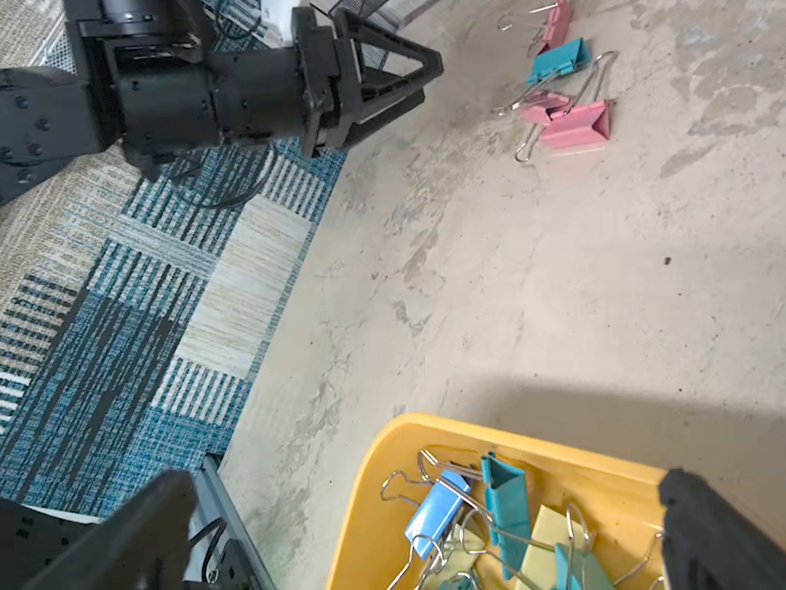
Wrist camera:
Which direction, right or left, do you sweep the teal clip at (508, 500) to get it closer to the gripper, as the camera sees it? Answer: left
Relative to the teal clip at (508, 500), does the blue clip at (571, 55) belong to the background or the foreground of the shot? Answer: the background
